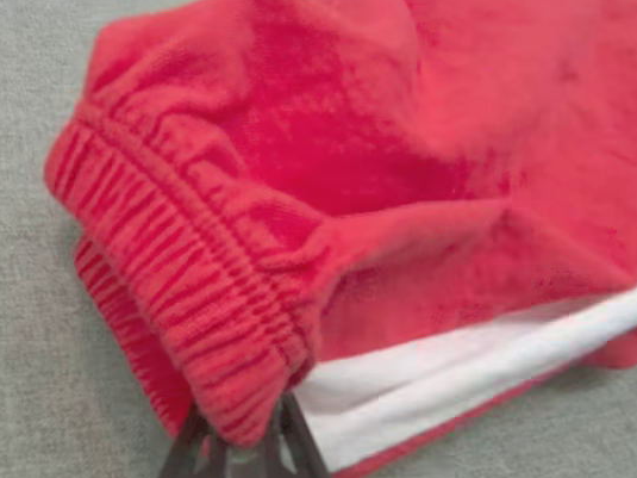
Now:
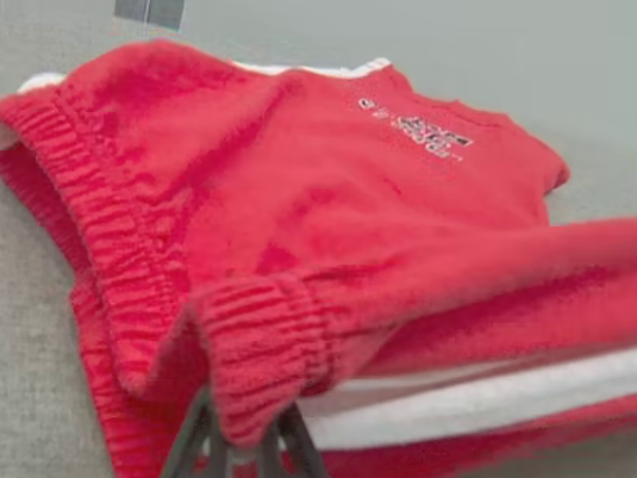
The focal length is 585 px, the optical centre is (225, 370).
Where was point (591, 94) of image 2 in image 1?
hidden
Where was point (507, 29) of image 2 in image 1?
out of view
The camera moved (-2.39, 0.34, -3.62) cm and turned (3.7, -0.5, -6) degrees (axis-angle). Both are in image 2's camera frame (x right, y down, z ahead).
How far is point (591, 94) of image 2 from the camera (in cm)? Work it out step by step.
In image 1: hidden, so can't triangulate
Depth ≈ 81.7 cm
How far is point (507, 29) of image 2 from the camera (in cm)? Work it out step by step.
In image 1: out of view, so can't triangulate
Depth ≈ 72.6 cm
